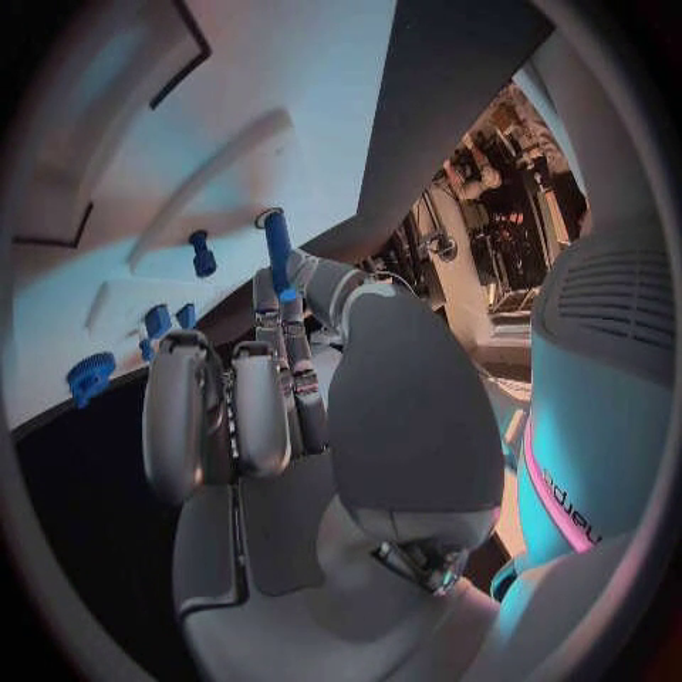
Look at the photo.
Input: Depth reading at the surface at (284,162)?
Output: 0.089 m
Input: What's the straight distance from the surface at (183,252) over to the surface at (183,203)?
Output: 0.038 m
Input: Give the depth of the surface at (183,203) relative to the camera.
Output: 0.066 m
Input: Estimate the real-world distance between the surface at (219,222) and the surface at (284,162).
Output: 0.048 m
Input: depth from camera for the surface at (239,209)
Output: 0.098 m
Input: Which is farther away in this picture, the surface at (478,186) or the surface at (183,252)?
Output: The surface at (478,186)
